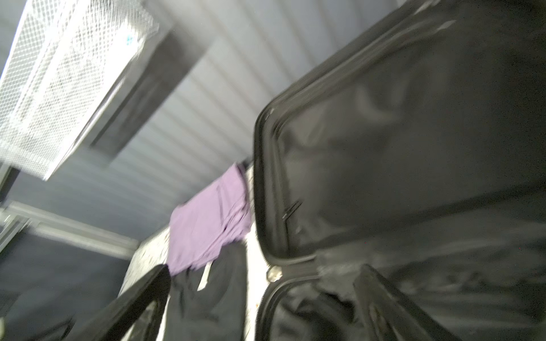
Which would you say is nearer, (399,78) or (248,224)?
(399,78)

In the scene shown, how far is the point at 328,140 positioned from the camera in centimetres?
31.3

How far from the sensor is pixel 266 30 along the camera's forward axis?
38.6 cm

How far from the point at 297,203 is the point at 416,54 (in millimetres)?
267

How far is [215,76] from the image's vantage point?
0.436 metres

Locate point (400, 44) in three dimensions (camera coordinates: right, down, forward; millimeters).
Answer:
(220, -181, 305)

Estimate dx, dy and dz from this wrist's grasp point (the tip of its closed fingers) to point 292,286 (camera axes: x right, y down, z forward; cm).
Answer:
(3.3, 7.4, 11.7)

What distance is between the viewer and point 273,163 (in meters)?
0.354

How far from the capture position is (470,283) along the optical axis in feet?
0.473

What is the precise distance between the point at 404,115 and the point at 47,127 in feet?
2.016

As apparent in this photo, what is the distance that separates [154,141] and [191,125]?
4.81 inches

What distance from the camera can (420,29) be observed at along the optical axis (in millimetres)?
287

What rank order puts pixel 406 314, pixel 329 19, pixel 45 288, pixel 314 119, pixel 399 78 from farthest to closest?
pixel 45 288
pixel 329 19
pixel 314 119
pixel 399 78
pixel 406 314

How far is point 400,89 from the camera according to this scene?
26.9 cm

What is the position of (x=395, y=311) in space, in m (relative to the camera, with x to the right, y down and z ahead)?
(0.050, 0.051, 0.072)

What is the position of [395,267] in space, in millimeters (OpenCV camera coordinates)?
(112, 80, 162)

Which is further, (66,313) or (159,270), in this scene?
(66,313)

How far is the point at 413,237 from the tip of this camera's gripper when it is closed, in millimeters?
143

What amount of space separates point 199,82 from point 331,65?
0.942ft

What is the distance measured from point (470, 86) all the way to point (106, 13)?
0.479m

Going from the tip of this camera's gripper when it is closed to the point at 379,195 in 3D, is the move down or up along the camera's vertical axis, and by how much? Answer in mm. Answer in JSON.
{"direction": "up", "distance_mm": 19}

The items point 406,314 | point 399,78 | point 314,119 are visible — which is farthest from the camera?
point 314,119

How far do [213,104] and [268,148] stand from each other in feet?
0.658

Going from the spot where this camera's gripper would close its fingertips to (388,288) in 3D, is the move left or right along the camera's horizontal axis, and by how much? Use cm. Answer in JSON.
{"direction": "right", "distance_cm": 5.1}

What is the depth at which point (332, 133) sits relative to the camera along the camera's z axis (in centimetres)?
31.4

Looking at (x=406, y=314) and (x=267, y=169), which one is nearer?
(x=406, y=314)

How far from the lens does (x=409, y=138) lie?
22.8 centimetres
